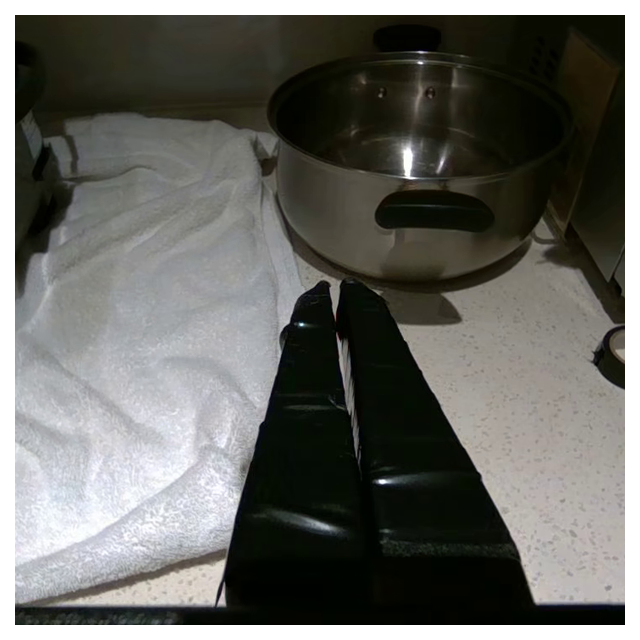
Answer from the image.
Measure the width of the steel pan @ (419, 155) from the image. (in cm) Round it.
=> 21 centimeters
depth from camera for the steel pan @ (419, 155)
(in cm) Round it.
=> 56 centimeters
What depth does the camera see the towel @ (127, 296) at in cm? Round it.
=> 46 centimeters
